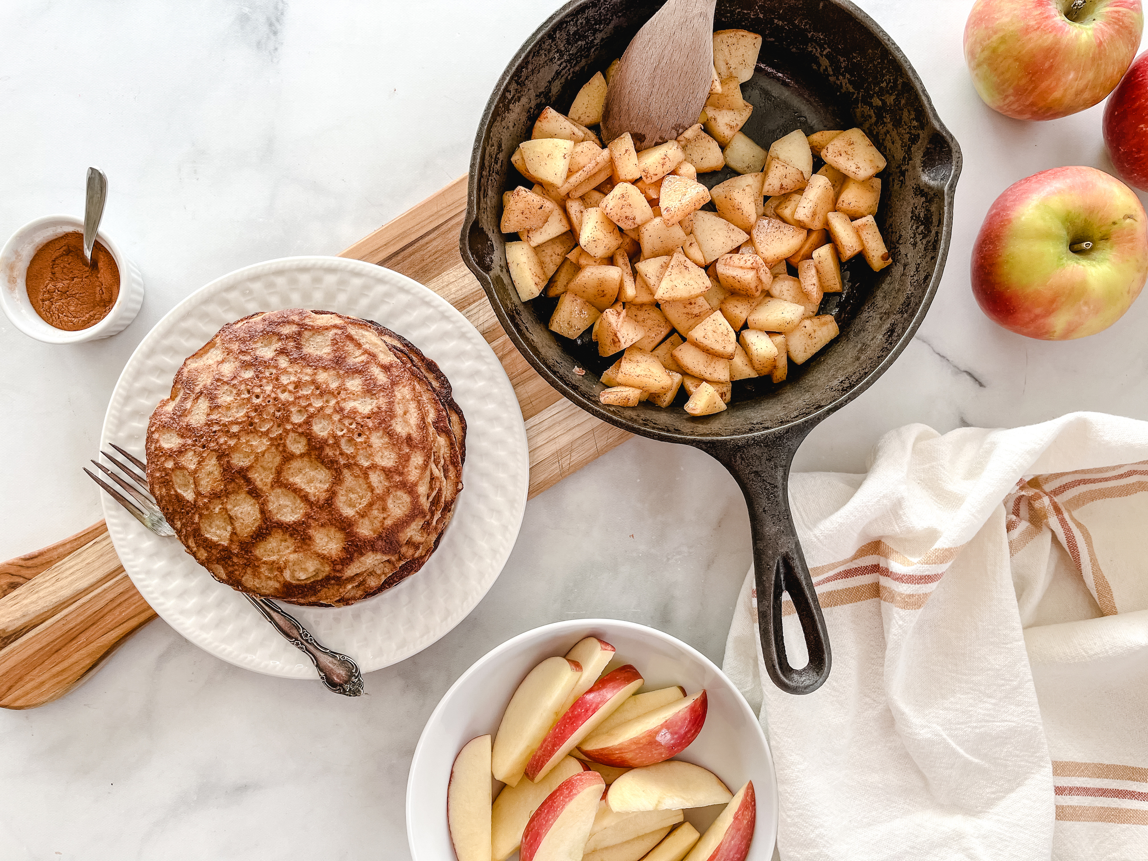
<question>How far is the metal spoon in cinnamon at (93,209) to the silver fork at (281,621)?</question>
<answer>0.240 meters</answer>
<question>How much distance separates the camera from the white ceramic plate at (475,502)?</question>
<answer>0.472 meters</answer>
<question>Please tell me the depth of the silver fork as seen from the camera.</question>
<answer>0.463 meters</answer>
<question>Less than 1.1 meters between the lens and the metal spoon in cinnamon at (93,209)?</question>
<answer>yes</answer>
